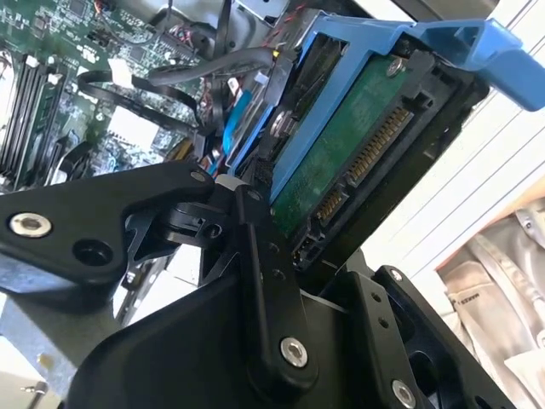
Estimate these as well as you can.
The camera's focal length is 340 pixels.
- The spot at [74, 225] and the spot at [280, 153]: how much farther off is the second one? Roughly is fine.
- About 79 millimetres
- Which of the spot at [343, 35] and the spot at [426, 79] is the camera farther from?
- The spot at [343, 35]
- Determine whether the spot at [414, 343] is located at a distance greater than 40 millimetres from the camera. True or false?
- True
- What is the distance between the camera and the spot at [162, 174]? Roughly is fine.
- About 98 millimetres
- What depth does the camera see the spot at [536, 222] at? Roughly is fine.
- About 619 millimetres
